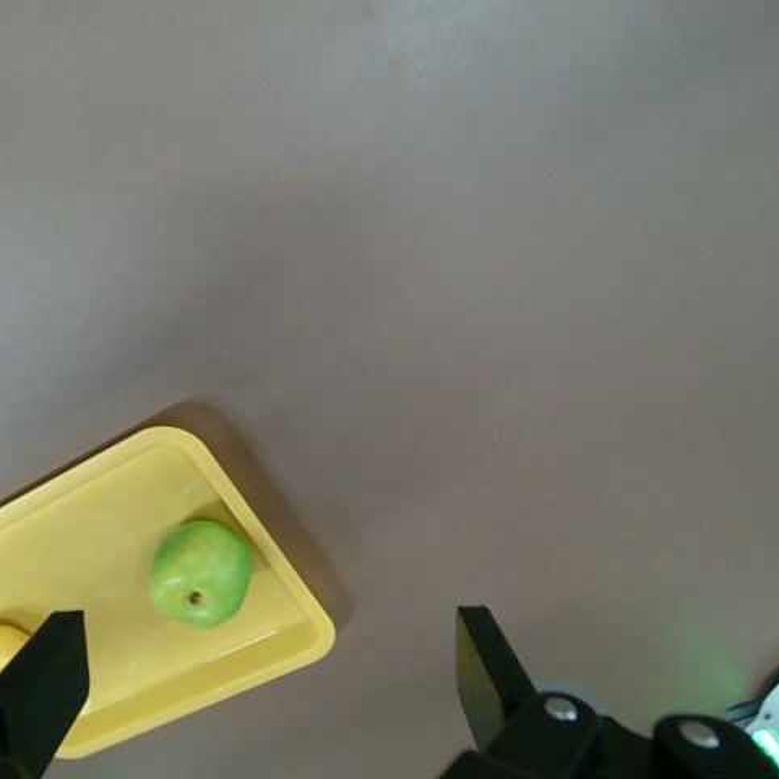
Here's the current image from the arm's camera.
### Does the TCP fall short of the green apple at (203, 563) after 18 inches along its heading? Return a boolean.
false

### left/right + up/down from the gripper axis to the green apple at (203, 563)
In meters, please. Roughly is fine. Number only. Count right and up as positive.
(-0.07, -0.11)

